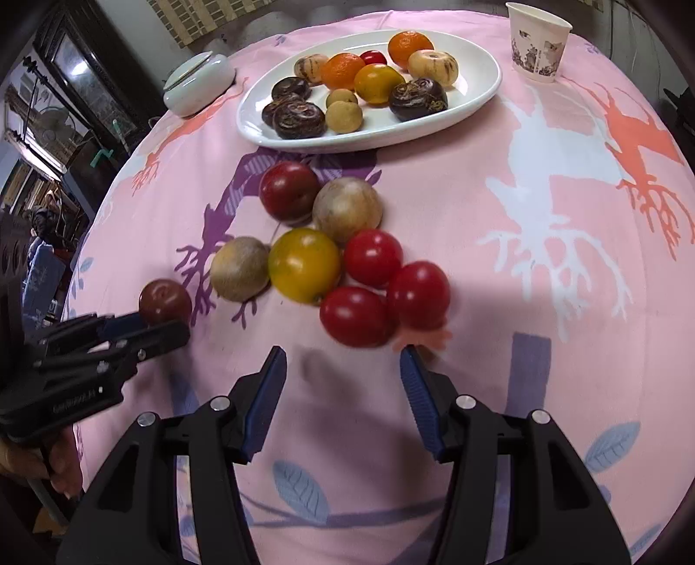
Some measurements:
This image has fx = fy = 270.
[request] closer to camera: point (x=223, y=225) or point (x=526, y=401)?
[reply] Pretty sure it's point (x=526, y=401).
[request] From where this photo was taken, how far away is the deep red tomato @ (x=288, y=191)?
[reply] That's 15 centimeters.
[request] Give me the depth of the yellow-green round fruit @ (x=240, y=268).
[reply] Roughly 14 centimeters.
